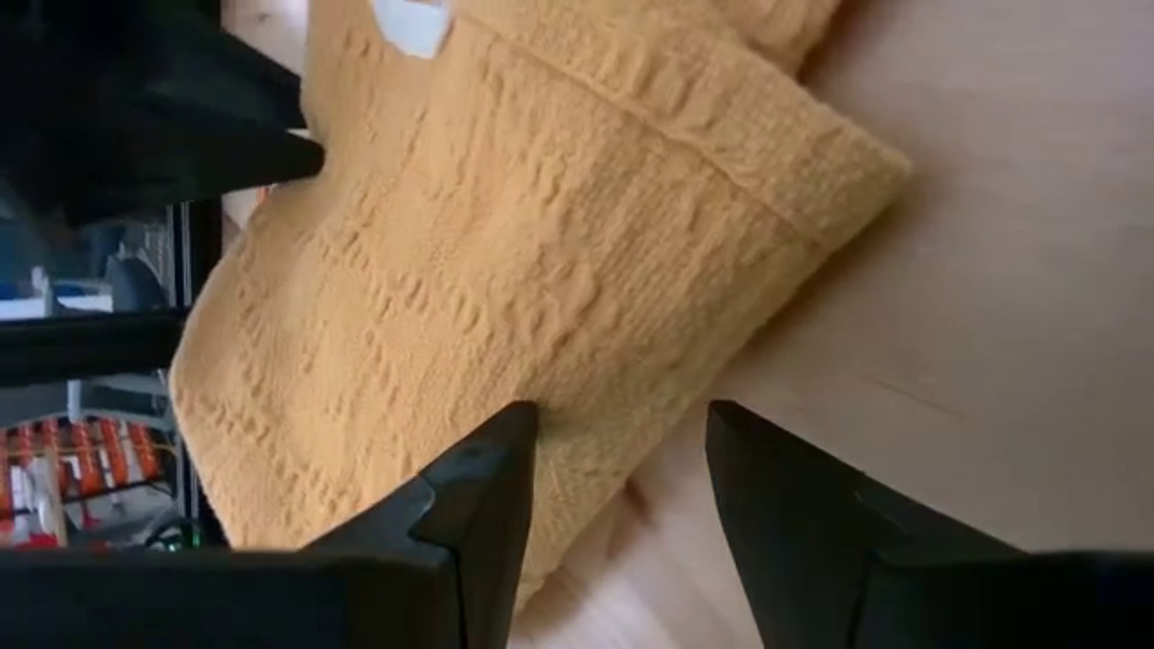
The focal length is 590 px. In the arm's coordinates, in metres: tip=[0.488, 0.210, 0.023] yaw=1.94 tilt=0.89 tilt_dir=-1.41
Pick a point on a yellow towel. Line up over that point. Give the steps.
Yellow towel: pixel (586, 195)
Where the gripper would land: (637, 423)
Offset right in the image ≈ -0.003 m
Offset up in the image ≈ 0.042 m
Image right, in the arm's axes = (cos(yaw), sin(yaw)) = (cos(1.94), sin(1.94)) = (-0.361, 0.933)
Image up, in the arm's axes = (-sin(yaw), cos(yaw)) = (-0.933, -0.361)
Move = offset right · image right + offset up · image up = -0.003 · (-0.361, 0.933) + 0.042 · (-0.933, -0.361) = (-0.038, -0.018) m
Goal = tip + move = (0.488, 0.210) + (-0.038, -0.018) = (0.450, 0.192) m
Length of the move = √((-0.038)² + (-0.018)²) = 0.042 m
Lined up already (within 0.02 m)? 0.042 ≥ 0.02, so no
